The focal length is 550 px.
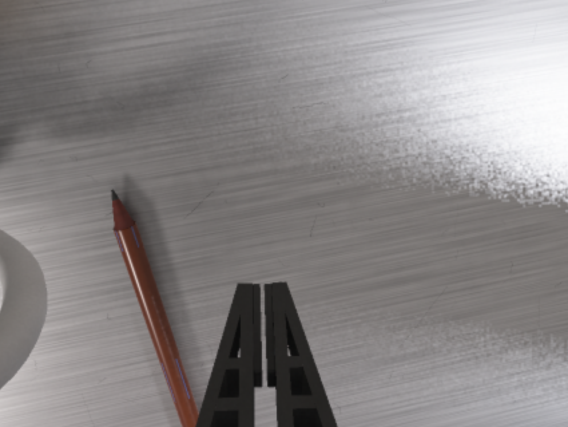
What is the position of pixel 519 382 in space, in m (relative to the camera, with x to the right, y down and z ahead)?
(0.099, 0.071, 0.239)

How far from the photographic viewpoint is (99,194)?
0.573 feet

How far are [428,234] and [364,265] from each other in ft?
0.085

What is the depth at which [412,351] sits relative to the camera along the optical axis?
8.74 inches

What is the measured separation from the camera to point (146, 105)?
16.7 centimetres

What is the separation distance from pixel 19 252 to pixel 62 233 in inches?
1.51

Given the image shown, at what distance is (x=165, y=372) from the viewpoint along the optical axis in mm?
196

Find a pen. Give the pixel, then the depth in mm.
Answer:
(154, 316), 186 mm

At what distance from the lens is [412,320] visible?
0.216 m

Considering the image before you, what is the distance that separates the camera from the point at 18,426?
0.655 feet

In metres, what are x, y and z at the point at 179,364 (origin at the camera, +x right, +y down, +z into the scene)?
(-0.037, 0.053, 0.197)

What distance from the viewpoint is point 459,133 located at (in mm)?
191

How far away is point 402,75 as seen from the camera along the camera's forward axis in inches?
7.09
